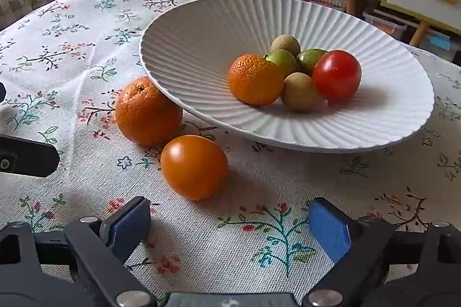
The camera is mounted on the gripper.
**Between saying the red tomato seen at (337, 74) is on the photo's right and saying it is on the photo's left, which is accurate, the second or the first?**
The first.

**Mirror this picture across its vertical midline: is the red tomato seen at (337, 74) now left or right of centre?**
Left.

